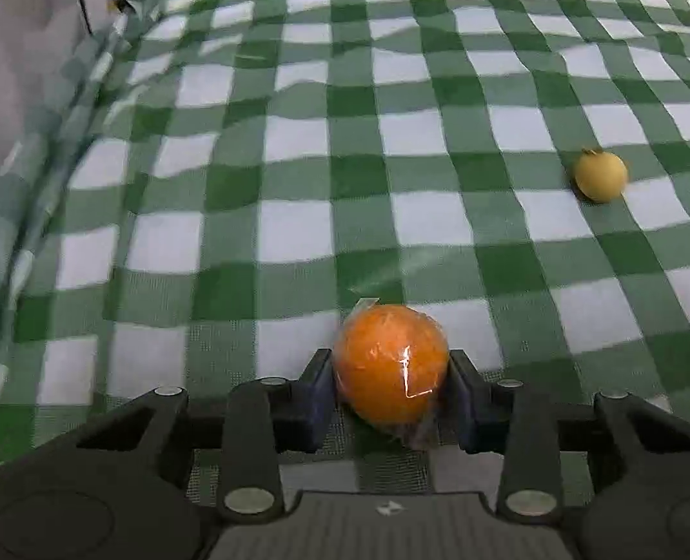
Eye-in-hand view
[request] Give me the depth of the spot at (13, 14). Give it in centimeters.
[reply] 21.2 cm
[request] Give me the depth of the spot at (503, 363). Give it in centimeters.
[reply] 17.4 cm
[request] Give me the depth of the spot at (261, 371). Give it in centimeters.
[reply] 17.7 cm
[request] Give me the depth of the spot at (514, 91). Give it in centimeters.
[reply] 25.4 cm
